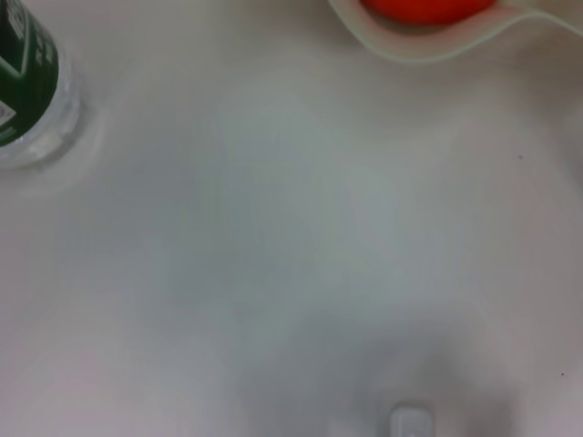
How far back from the lens is the spot at (301, 44)? A rough figure will do. 235 millimetres, roughly.
Camera-to-spot at (348, 319) range? A rough figure will do. Close to 209 millimetres.
What is the Euclidean distance between the spot at (156, 37) and the spot at (63, 19)? A rough figure will do. roughly 43 millimetres
What's the z-distance of the spot at (366, 165) from the camera? A rough figure will do. About 222 millimetres from the camera.
